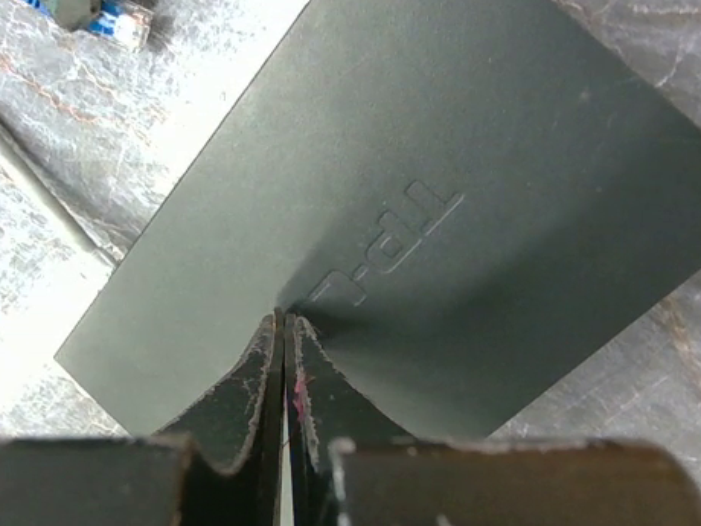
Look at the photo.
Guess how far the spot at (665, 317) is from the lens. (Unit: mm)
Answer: 156 millimeters.
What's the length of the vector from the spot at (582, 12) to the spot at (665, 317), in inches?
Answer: 3.0 inches.
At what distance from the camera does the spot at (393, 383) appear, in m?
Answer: 0.149 meters.
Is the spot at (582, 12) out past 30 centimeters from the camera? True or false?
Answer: False.
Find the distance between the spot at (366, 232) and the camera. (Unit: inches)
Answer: 5.5 inches.
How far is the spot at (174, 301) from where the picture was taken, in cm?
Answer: 15.8 centimeters.
